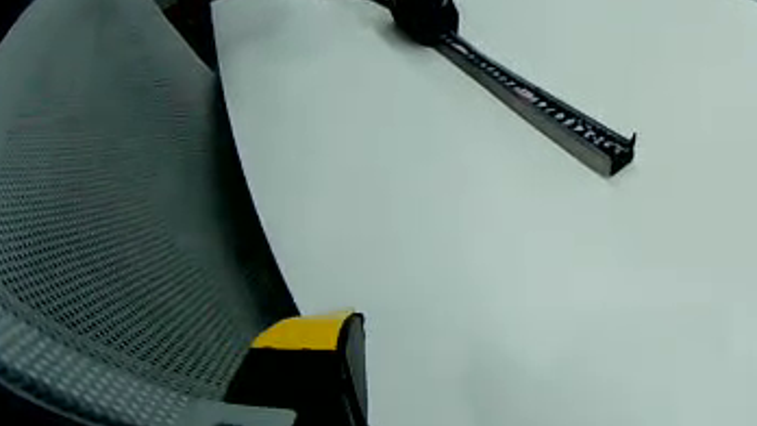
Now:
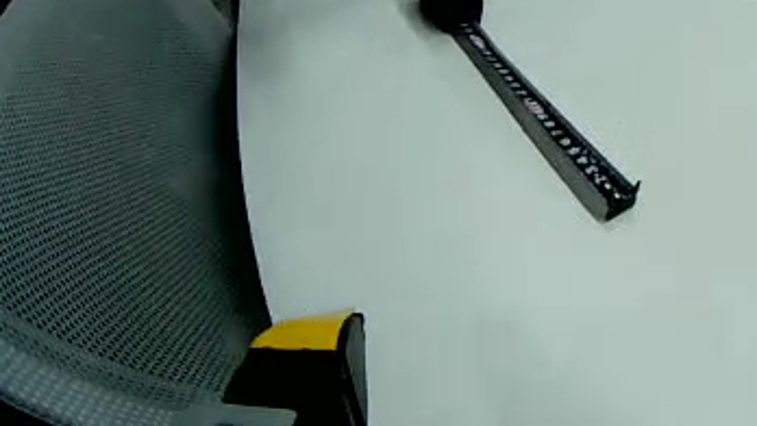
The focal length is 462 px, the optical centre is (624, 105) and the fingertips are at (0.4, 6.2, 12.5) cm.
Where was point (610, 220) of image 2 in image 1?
[613, 174]
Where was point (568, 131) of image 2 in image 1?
[561, 107]
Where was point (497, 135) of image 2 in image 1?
[490, 122]
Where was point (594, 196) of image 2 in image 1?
[595, 155]
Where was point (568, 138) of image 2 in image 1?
[562, 112]
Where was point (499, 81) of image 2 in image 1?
[486, 78]
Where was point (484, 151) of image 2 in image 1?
[478, 137]
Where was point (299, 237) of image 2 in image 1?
[315, 233]
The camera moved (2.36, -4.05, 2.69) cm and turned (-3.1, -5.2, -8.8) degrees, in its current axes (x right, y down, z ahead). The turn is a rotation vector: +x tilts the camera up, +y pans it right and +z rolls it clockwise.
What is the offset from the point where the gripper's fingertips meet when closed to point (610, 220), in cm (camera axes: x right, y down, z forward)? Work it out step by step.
Match in image 1: (613, 174)
Lens distortion: small
With the camera's turn undone = (613, 174) rotated by (3.1, 5.2, 8.8) degrees = (646, 149)
Parallax in y = 149 − 220 = -71 px
Pixels from centre = 149 − 105 = 44 px
Depth = (focal length × move down − pixels from centre × move ahead) / parallax = (462 × (-4.05) − 44 × 2.69) / (-71) = (-1871.1 − 118.36) / (-71) = -1989.46 / (-71) = 28.0 cm
Right of the camera ≈ -0.9 cm
Down from the camera ≈ 7.2 cm
From the fingertips = (right, down, depth) − fingertips = (-0.9, 7.2, 28.0) − (0.4, 6.2, 12.5) = (-1.3, 1.0, 15.5) cm
Between the fingers? no
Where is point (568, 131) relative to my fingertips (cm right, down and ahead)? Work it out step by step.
Match in image 1: (561, 107)
Lens distortion: small
With the camera's turn undone = (561, 107) rotated by (3.1, 5.2, 8.8) degrees = (605, 76)
Parallax in y = 76 − 131 = -55 px
Pixels from centre = 76 − 105 = -29 px
Depth = (focal length × move down − pixels from centre × move ahead) / parallax = (462 × (-4.05) − (-29) × 2.69) / (-55) = (-1871.1 − (-78.01)) / (-55) = -1793.09 / (-55) = 32.6 cm
Right of the camera = (x − centre x) × depth / focal length = (568 − 624) × 32.6 / 462 = -4.0 cm
Down from the camera = (y − centre y) × depth / focal length = (131 − 105) × 32.6 / 462 = 1.8 cm
From the fingertips = (right, down, depth) − fingertips = (-4.0, 1.8, 32.6) − (0.4, 6.2, 12.5) = (-4.4, -4.4, 20.1) cm
Between the fingers? no
